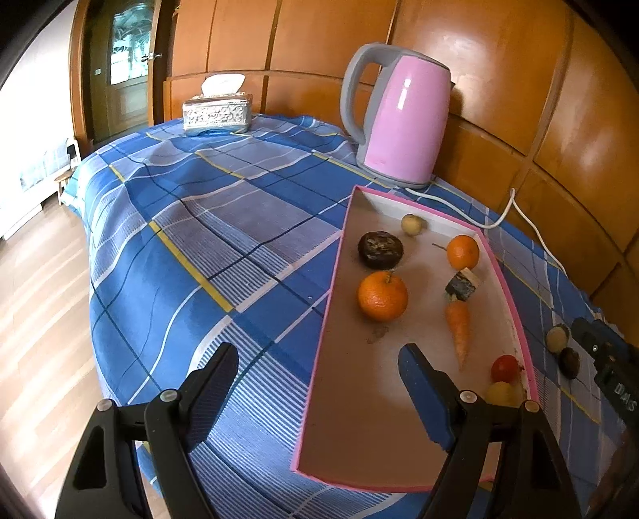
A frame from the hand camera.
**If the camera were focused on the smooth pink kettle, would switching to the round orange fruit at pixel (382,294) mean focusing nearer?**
yes

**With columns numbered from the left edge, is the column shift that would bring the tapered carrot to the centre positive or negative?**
negative

